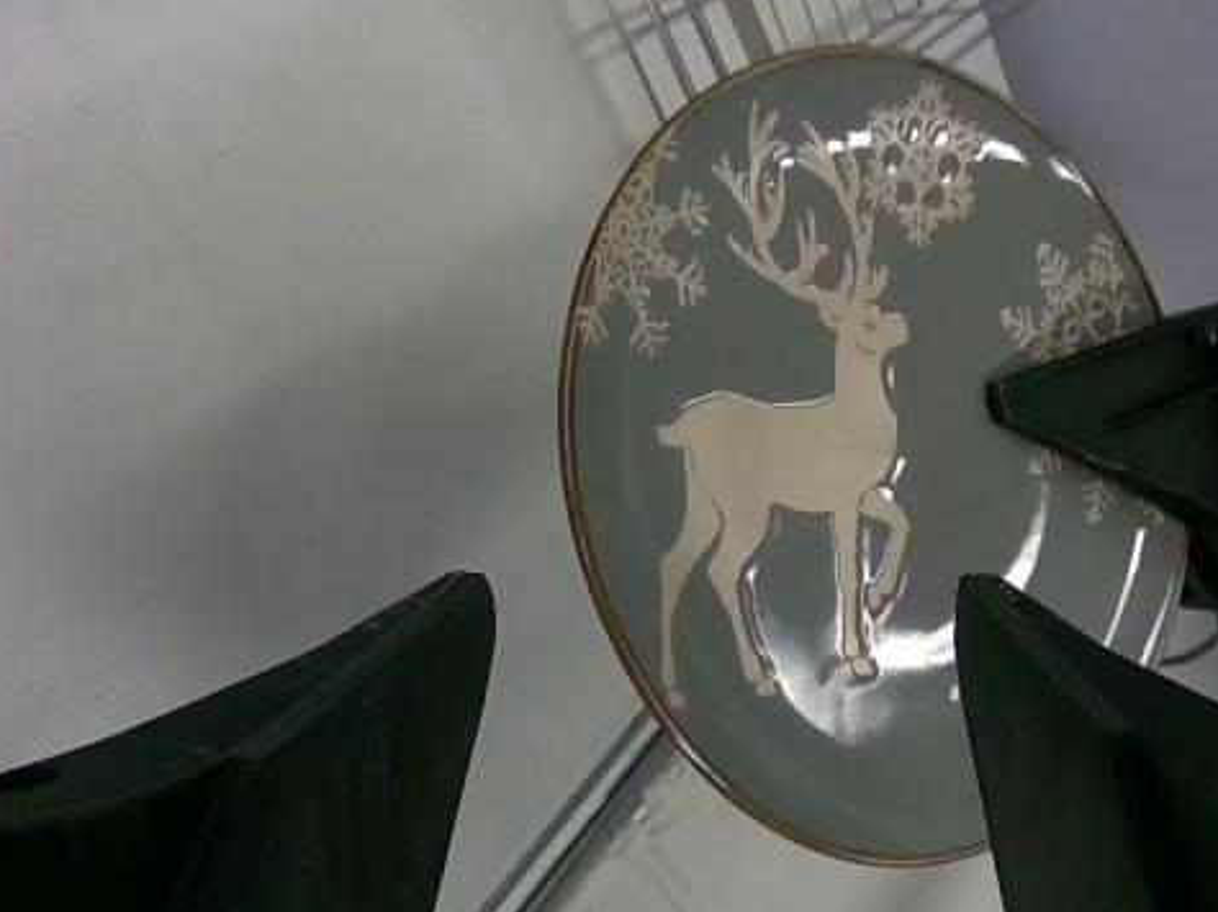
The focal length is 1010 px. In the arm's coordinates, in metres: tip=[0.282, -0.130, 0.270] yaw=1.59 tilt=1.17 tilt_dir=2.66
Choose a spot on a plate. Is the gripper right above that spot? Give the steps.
Plate: pixel (846, 237)
Going straight down, the gripper lands at: (126, 570)
Offset right in the image ≈ 0.095 m
Offset up in the image ≈ 0.085 m
Image right, in the arm's axes = (cos(yaw), sin(yaw)) = (cos(1.59), sin(1.59)) = (-0.019, 1.000)
Image up, in the arm's axes = (-sin(yaw), cos(yaw)) = (-1.000, -0.019)
Move = offset right × image right + offset up × image up = 0.095 × (-0.019, 1.000) + 0.085 × (-1.000, -0.019) = (-0.087, 0.093) m
New position = tip + move = (0.282, -0.130) + (-0.087, 0.093) = (0.195, -0.037) m
Distance to move = √((-0.087)² + 0.093²) = 0.127 m
Lined up (within 0.02 m)? 0.127 ≥ 0.02, so no
